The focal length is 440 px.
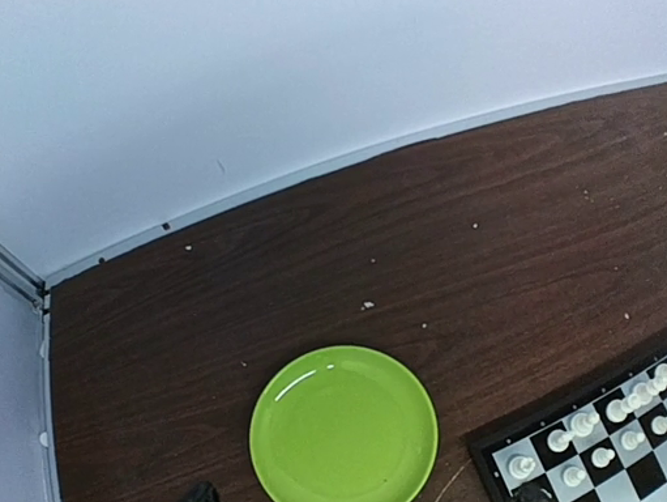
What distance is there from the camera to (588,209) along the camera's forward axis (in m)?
0.424

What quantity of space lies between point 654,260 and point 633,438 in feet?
0.653

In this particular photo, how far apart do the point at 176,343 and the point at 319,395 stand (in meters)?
0.159

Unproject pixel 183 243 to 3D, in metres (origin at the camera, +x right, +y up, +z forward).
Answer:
(-0.171, 0.010, 0.482)

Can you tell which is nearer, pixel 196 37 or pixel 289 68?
pixel 196 37

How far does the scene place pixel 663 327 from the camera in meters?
0.337

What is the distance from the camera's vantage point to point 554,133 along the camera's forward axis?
0.492 meters

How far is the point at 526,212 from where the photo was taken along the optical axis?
17.05 inches

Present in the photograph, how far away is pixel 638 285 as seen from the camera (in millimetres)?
366

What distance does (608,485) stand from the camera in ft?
0.857

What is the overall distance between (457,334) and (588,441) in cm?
14.9

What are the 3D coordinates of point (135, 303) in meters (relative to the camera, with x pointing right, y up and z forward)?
(-0.219, -0.055, 0.449)

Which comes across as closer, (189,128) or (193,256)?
(189,128)

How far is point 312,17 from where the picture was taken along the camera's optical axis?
1.253ft

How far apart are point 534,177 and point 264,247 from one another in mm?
310

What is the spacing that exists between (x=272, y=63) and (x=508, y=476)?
42.5cm

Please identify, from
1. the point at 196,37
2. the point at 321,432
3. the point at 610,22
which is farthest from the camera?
the point at 610,22

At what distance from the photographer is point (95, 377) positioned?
0.407 meters

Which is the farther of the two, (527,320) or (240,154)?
(240,154)

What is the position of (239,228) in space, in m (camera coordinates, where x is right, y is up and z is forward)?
(-0.104, 0.026, 0.480)

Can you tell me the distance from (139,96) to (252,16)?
0.134 meters

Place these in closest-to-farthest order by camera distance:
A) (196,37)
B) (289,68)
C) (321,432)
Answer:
(321,432), (196,37), (289,68)

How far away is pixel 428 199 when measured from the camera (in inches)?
18.17
